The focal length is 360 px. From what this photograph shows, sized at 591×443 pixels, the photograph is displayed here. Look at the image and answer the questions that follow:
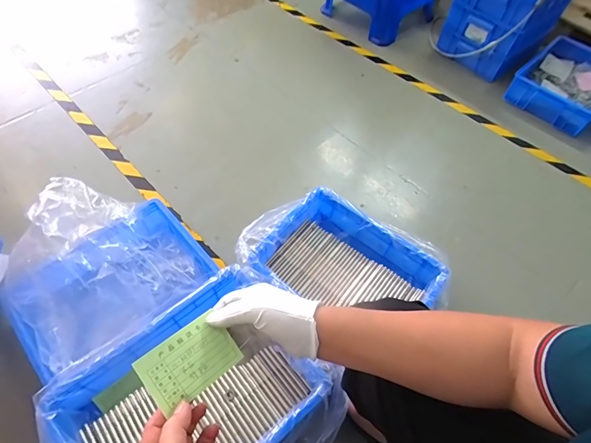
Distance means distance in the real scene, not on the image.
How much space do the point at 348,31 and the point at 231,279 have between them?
65.39 inches

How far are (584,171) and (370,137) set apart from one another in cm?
68.7

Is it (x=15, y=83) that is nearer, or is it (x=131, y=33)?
(x=15, y=83)

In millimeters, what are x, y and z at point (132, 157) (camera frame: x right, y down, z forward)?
(-541, -213, 1198)

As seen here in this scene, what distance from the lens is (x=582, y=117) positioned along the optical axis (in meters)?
1.15

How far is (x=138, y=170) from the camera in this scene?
116.9 cm

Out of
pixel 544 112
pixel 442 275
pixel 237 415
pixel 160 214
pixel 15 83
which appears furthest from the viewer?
pixel 15 83

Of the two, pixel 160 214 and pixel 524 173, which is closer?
pixel 160 214

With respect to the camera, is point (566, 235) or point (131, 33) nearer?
point (566, 235)

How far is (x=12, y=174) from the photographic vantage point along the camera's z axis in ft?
3.74

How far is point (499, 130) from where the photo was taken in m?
1.30

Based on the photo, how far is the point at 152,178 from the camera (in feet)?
3.80

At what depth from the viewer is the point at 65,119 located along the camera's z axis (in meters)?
1.29

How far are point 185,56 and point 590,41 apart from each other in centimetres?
168.8

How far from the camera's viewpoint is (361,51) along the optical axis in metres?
1.66

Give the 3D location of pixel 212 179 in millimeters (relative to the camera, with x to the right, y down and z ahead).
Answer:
(-284, -144, 1234)

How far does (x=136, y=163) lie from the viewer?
46.77 inches

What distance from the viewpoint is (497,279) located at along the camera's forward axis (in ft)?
3.48

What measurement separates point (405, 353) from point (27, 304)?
82.6 cm

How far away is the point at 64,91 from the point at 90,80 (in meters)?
0.12

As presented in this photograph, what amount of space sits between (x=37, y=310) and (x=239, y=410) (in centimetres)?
51.0

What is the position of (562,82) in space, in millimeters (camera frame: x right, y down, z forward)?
(926, -483, 1250)

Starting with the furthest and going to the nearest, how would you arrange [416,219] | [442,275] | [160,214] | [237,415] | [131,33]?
[131,33], [416,219], [160,214], [442,275], [237,415]
